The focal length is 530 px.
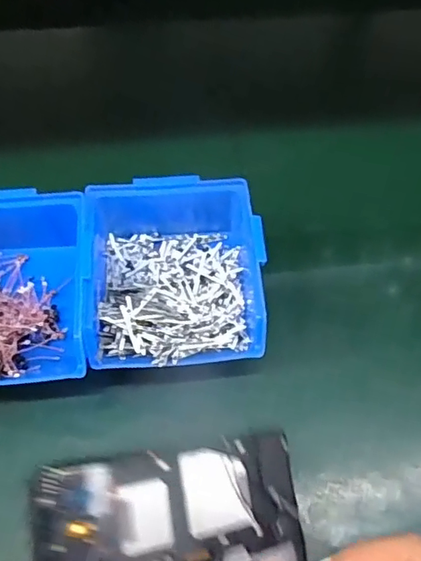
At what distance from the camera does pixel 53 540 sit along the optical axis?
23.7 cm

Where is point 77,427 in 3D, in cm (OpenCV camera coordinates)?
(-9.7, 10.9, 38.5)

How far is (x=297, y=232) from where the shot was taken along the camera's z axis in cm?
46.6

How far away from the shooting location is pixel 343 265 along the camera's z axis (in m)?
0.447

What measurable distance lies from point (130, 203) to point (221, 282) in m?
0.100

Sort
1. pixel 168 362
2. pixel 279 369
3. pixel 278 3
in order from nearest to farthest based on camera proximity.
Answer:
1. pixel 168 362
2. pixel 279 369
3. pixel 278 3

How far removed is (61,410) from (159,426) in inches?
2.86

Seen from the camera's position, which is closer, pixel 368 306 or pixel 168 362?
pixel 168 362

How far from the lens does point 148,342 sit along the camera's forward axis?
37.3 centimetres

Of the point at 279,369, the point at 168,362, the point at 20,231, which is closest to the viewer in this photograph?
the point at 168,362

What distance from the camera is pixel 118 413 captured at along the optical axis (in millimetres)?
388

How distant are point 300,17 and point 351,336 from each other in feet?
1.605

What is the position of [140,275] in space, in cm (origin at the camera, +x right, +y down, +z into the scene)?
(-5.3, -0.2, 41.2)

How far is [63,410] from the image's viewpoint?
0.386 m

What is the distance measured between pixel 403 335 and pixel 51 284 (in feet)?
0.917

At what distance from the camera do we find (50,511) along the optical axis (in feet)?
0.781

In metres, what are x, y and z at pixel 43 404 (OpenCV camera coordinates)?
(-0.121, 0.091, 0.385)

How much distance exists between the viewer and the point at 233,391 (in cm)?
39.8

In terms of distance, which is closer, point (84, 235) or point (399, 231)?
point (84, 235)

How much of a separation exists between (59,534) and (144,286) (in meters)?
0.201

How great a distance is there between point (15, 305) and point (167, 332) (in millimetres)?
122

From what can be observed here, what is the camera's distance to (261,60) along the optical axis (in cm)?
74.7

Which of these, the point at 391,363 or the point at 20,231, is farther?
the point at 20,231
